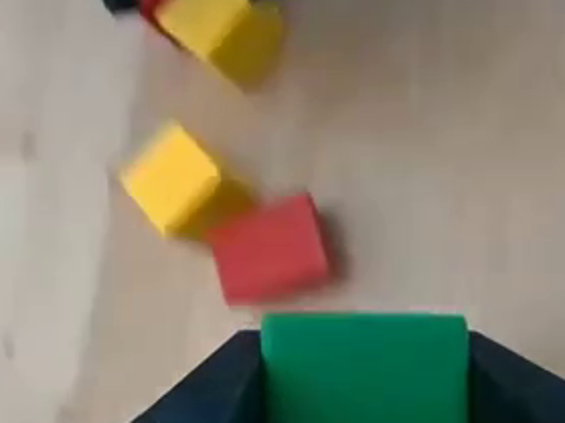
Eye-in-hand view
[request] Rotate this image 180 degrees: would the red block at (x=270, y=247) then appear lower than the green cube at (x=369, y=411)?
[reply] yes
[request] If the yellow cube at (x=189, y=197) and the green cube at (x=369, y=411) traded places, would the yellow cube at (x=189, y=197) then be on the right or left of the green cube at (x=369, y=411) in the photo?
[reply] right
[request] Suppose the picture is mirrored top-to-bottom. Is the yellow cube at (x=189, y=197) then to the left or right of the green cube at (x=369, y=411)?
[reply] left
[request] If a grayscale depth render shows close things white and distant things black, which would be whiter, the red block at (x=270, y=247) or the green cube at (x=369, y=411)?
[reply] the green cube
